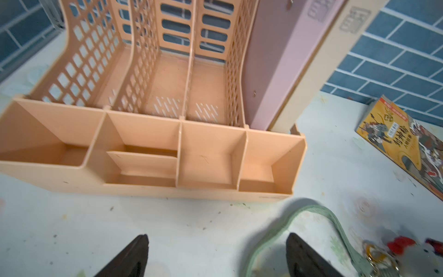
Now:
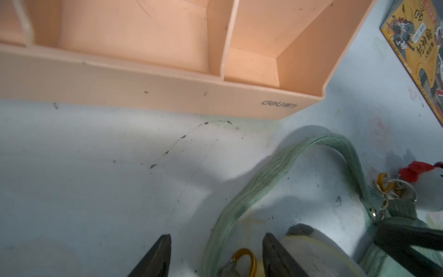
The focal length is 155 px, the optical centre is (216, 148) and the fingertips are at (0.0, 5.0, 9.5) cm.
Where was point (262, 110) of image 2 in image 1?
[260, 199]
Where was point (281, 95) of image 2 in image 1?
[267, 194]
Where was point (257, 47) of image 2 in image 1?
[259, 162]
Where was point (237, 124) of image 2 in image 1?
[249, 205]
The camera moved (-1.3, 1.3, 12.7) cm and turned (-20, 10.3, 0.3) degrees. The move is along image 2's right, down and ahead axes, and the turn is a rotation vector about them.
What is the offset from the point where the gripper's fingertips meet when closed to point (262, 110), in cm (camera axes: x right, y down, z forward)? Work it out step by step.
In image 1: (260, 199)
Lens distortion: small
Corrected for the turn = (260, 199) rotated by (20, -10.3, -0.3) degrees = (230, 142)
Parallax in x = 230 − 262 = -32 px
Pixels from centre = 230 − 216 = 14 px
Depth = (focal length × move right − pixels from centre × move ahead) ÷ parallax = (155 × (-1.3) − 14 × 12.7) ÷ (-32) = (-201.5 − 177.8) ÷ (-32) = -379.3 ÷ (-32) = 11.9 cm
Right of the camera ≈ 3.5 cm
Down from the camera ≈ -2.7 cm
Offset = (right, down, depth) − fingertips = (3.5, -2.7, 11.9) − (0.0, 5.0, 9.5) = (3.5, -7.7, 2.4) cm
Between the fingers? no
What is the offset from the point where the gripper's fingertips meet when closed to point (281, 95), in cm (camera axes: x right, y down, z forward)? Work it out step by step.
In image 1: (267, 194)
Lens distortion: small
Corrected for the turn = (267, 194) rotated by (20, -10.3, -0.3) degrees = (236, 138)
Parallax in x = 236 − 281 = -45 px
Pixels from centre = 236 − 216 = 20 px
Depth = (focal length × move right − pixels from centre × move ahead) ÷ parallax = (155 × (-1.3) − 20 × 12.7) ÷ (-45) = (-201.5 − 254) ÷ (-45) = -455.5 ÷ (-45) = 10.1 cm
Right of the camera ≈ 4.2 cm
Down from the camera ≈ -3.2 cm
Offset = (right, down, depth) − fingertips = (4.2, -3.2, 10.1) − (0.0, 5.0, 9.5) = (4.2, -8.2, 0.6) cm
Between the fingers? no
